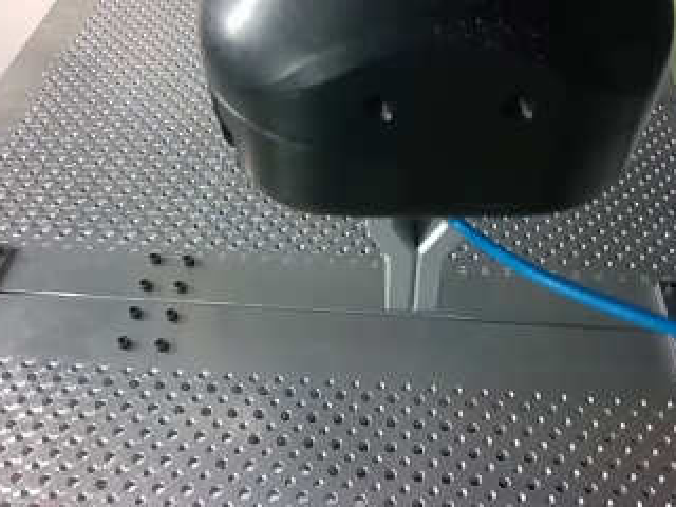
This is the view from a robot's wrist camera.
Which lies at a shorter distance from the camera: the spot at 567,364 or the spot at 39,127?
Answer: The spot at 567,364.
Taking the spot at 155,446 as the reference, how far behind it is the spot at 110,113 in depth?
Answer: 25.9 cm.
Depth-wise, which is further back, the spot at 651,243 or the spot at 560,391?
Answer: The spot at 651,243.
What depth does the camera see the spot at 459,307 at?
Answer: 54.5 cm.
